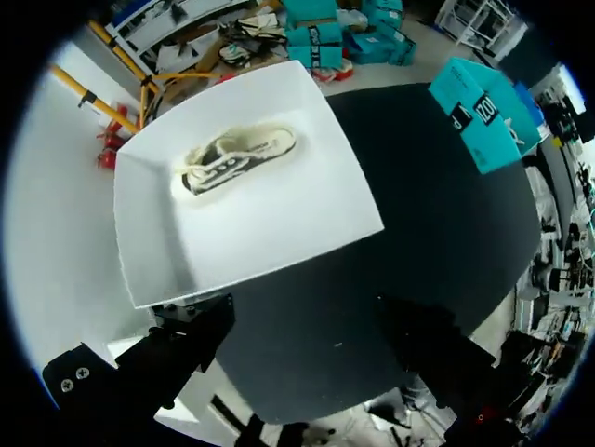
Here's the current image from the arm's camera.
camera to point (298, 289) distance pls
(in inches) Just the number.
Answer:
13.4
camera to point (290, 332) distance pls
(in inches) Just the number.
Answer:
13.1
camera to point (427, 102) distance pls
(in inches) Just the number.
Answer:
14.6
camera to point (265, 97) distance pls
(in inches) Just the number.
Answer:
11.7
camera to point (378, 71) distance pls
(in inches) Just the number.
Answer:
46.8
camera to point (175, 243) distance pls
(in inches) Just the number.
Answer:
13.6
